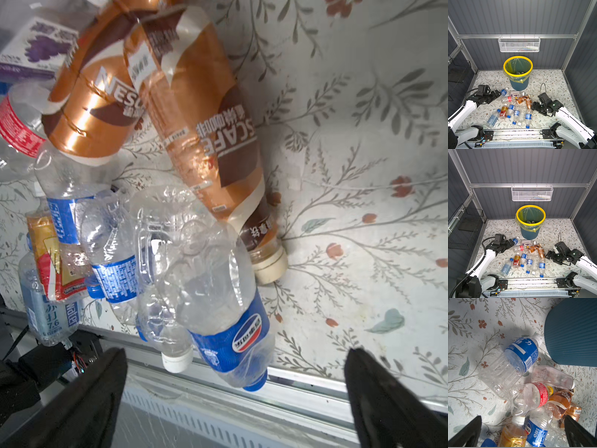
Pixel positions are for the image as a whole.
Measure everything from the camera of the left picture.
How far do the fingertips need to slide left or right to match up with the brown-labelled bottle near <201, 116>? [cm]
Left 1.8 centimetres
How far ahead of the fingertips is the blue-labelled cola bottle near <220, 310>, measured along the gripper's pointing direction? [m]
0.044 metres
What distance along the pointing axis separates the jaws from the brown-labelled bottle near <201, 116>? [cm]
8.7 centimetres
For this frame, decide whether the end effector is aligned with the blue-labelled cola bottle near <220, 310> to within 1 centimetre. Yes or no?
No
